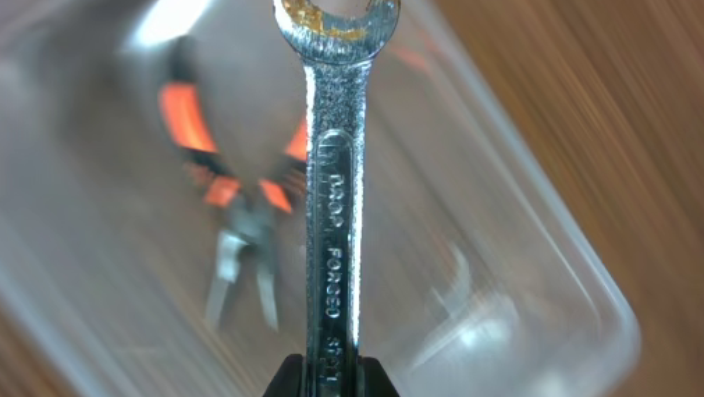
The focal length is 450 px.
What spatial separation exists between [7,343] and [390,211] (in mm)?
231

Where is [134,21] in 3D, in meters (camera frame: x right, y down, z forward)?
(-0.124, -0.100, 0.252)

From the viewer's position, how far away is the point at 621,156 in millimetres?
297

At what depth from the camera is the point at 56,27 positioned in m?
0.25

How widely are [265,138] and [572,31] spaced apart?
204 millimetres

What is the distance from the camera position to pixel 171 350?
0.832 feet

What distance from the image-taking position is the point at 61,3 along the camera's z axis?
24.6cm

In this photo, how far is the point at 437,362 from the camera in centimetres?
27.7

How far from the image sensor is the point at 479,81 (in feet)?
0.93

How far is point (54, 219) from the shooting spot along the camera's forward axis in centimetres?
24.5

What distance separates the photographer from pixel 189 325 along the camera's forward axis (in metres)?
0.26

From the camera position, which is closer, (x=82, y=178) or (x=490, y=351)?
(x=82, y=178)

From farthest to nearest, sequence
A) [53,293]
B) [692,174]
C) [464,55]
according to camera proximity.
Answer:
[692,174]
[464,55]
[53,293]

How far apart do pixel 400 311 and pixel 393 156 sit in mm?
94

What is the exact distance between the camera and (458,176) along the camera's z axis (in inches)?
11.03

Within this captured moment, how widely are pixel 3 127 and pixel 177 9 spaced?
0.12 m

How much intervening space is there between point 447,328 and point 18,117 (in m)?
0.28

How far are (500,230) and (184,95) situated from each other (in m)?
0.21

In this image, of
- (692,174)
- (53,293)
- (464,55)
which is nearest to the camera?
(53,293)

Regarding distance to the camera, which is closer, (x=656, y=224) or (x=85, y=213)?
(x=85, y=213)

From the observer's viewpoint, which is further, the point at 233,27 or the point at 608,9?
the point at 608,9

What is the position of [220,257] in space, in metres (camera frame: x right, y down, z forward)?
(-0.076, 0.034, 0.258)

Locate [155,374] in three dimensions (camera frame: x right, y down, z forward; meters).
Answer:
(-0.114, 0.101, 0.252)
